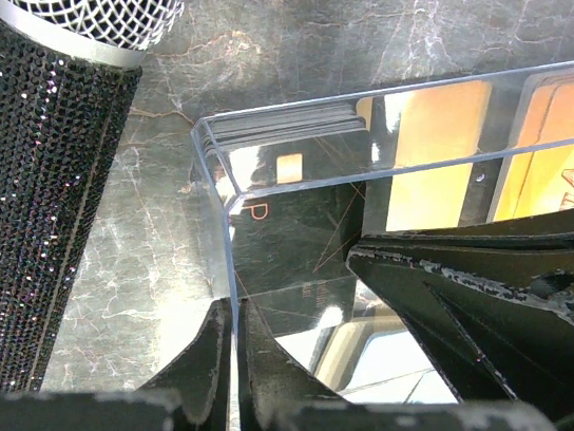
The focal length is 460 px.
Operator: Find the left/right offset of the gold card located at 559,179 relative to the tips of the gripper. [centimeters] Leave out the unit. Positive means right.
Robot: +13.8
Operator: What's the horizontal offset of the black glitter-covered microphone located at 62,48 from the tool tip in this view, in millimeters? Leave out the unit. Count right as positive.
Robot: -38
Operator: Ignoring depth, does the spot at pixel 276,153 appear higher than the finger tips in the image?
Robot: yes
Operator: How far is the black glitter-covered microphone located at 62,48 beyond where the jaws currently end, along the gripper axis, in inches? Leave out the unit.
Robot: 0.8
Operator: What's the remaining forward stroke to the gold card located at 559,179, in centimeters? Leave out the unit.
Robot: 6.7
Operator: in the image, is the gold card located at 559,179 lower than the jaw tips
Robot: no
